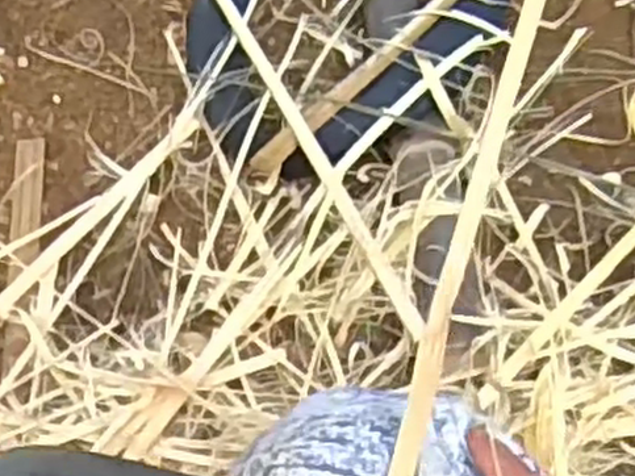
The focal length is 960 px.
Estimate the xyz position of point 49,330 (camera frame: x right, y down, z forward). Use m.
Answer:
(-0.249, 0.086, 0.895)

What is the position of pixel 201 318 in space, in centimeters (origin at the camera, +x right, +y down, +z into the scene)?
(-10.9, 7.6, 90.9)

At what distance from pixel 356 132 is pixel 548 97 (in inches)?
9.65

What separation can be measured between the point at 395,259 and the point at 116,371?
0.877ft

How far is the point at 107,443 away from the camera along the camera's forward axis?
0.814 meters

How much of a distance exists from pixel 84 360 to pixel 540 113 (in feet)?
1.742

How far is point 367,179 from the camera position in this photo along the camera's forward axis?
0.940 metres

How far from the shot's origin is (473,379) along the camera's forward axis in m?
0.816

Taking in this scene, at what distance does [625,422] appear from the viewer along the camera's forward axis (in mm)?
822

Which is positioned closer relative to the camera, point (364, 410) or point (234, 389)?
point (364, 410)

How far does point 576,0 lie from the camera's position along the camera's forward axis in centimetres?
111.1

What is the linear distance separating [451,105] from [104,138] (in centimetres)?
36.5

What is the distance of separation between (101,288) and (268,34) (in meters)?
0.380

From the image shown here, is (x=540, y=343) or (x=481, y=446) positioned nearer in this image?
(x=481, y=446)

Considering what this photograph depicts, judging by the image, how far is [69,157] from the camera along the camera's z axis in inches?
39.00

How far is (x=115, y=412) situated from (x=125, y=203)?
22.6cm

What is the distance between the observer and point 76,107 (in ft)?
3.355

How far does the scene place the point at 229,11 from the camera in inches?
41.52

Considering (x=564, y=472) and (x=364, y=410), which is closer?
(x=364, y=410)

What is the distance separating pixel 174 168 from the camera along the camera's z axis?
98.8 centimetres

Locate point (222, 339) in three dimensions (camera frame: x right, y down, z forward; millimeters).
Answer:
(-86, 92, 875)
